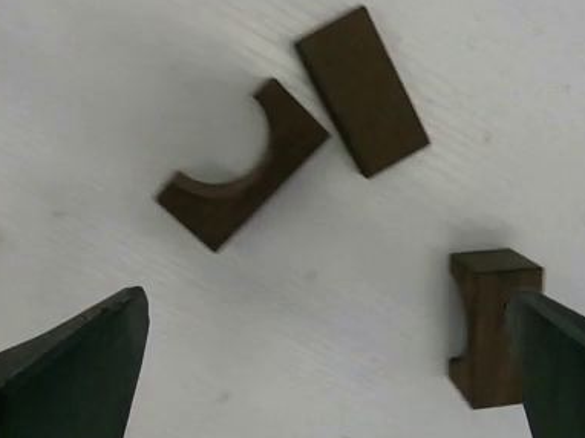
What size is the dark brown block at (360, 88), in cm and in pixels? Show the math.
Real size ≈ 5.7 cm
Edges: (328, 23), (397, 161)
Size in pixels = √((397 − 328)² + (161 − 23)²) = 154 px
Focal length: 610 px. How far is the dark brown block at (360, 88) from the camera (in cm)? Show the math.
Depth = focal length × real size ÷ size in pixels = 610 × 5.7 ÷ 154 = 22.6 cm
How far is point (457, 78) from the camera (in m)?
0.24
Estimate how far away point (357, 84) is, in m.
0.22
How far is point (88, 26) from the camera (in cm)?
21.4
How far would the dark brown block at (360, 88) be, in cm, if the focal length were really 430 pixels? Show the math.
Depth = focal length × real size ÷ size in pixels = 430 × 5.7 ÷ 154 = 15.9 cm
